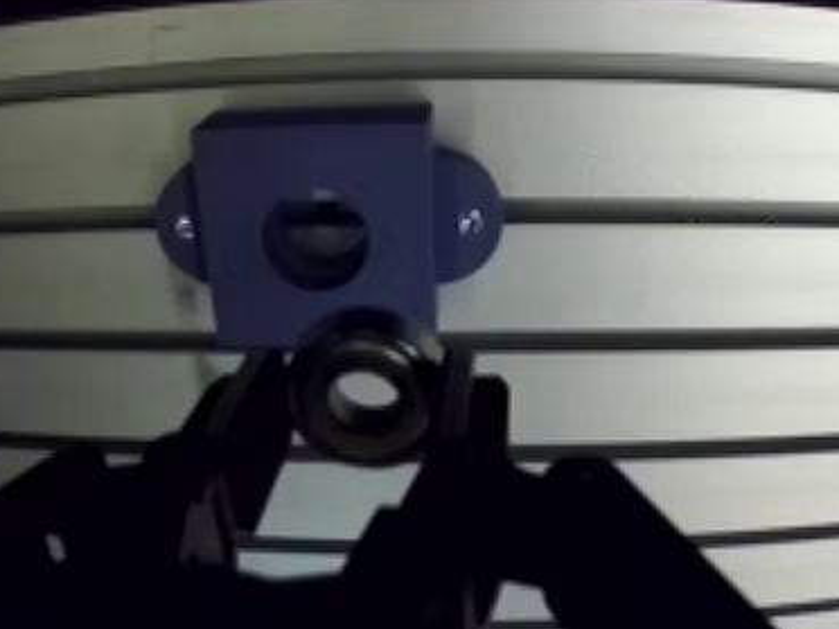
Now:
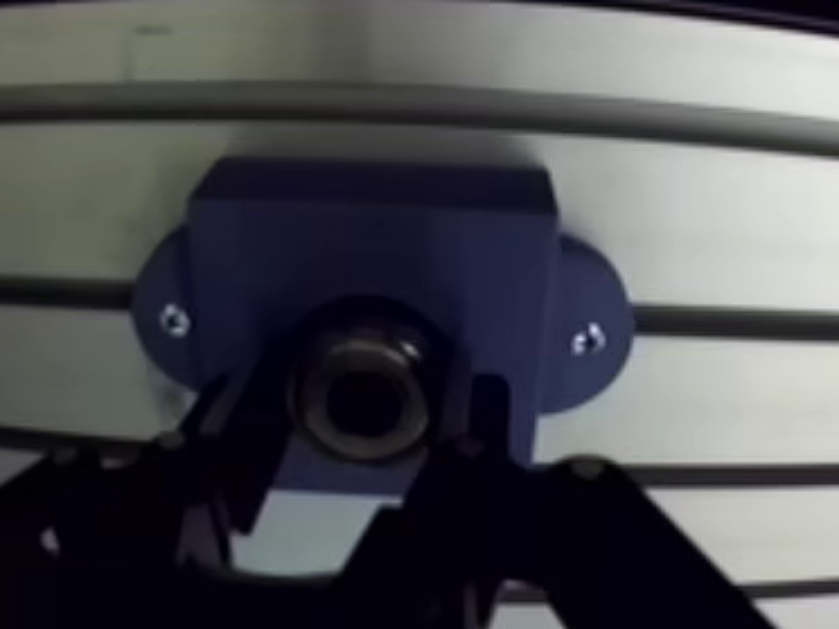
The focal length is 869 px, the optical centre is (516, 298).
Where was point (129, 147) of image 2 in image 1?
[153, 109]
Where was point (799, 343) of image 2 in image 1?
[647, 228]
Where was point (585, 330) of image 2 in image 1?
[468, 214]
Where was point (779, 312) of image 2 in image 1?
[631, 206]
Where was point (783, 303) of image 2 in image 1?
[628, 195]
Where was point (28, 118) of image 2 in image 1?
[81, 93]
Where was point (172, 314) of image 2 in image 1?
[184, 223]
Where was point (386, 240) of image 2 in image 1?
[325, 151]
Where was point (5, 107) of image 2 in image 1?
[64, 87]
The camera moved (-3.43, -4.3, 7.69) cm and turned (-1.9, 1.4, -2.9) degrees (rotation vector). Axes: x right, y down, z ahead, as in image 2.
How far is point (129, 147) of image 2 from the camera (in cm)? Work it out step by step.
In image 1: (153, 109)
Lens distortion: too large to triangulate
Estimated depth ≈ 18.3 cm
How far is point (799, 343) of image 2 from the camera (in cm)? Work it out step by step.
In image 1: (647, 228)
Lens distortion: too large to triangulate
Estimated depth ≈ 21.6 cm
